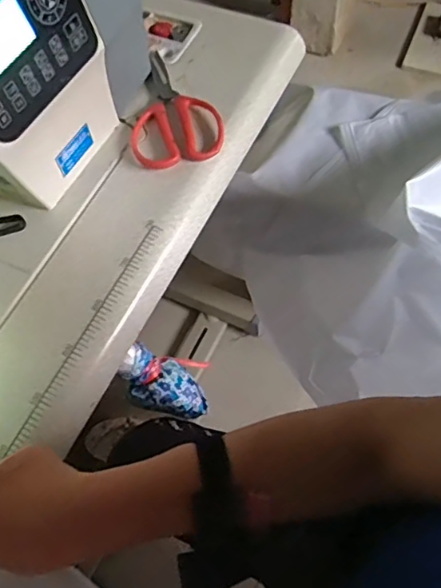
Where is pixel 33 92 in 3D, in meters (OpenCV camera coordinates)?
(-0.164, -0.178, 0.474)

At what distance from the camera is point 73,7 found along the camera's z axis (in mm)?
481

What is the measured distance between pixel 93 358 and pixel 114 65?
35.1 centimetres

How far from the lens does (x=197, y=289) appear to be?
1282 millimetres

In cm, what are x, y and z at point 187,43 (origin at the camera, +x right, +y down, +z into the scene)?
(-4.2, -32.0, 68.3)

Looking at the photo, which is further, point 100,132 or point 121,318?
point 100,132

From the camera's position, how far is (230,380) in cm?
131.5

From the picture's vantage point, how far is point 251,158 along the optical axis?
87.0 cm

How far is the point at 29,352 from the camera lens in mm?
503

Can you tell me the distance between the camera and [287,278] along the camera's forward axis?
94.2 cm

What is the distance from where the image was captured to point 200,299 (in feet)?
4.255

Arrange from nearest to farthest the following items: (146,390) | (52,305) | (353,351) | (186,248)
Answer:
(52,305) < (186,248) < (146,390) < (353,351)

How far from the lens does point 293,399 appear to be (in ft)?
4.187

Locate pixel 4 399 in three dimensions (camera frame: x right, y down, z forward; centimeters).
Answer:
(-19.4, 9.5, 48.8)

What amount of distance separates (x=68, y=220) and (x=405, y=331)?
21.03 inches

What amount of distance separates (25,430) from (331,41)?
1584mm

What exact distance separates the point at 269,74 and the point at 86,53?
0.810ft

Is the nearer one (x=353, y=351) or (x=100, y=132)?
(x=100, y=132)

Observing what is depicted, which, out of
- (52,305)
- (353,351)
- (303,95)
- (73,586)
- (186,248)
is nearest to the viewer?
(73,586)

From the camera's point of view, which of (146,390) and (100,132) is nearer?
(100,132)

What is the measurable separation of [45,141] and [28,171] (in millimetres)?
34

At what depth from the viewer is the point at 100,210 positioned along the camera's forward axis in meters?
0.571

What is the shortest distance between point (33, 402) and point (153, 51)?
451 millimetres
